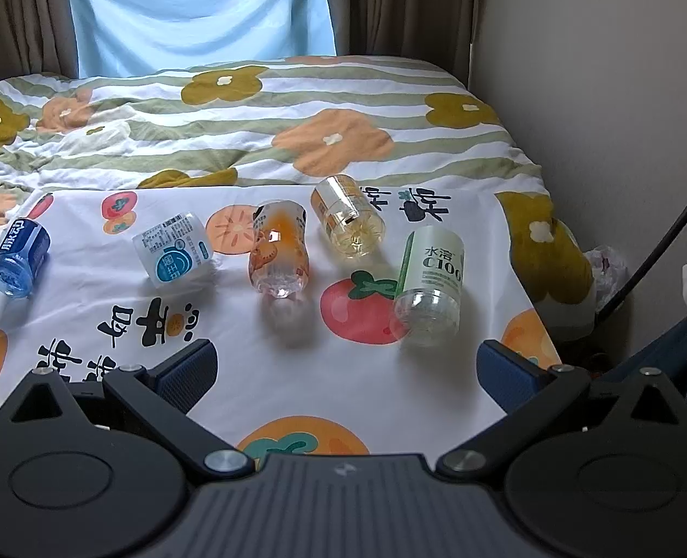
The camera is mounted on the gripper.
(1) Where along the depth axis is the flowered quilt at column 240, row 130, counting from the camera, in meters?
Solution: That's 0.967 meters.
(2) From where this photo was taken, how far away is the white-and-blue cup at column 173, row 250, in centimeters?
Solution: The camera is 38.9 centimeters from the white-and-blue cup at column 173, row 250.
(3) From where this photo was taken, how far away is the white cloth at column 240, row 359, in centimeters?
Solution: Its depth is about 36.9 centimeters.
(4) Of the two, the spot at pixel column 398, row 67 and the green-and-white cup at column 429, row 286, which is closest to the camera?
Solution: The green-and-white cup at column 429, row 286 is the nearer one.
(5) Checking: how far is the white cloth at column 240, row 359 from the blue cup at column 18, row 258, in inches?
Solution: About 12.0 inches apart.
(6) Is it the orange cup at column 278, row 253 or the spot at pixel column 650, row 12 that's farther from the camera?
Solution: The spot at pixel column 650, row 12 is the more distant one.
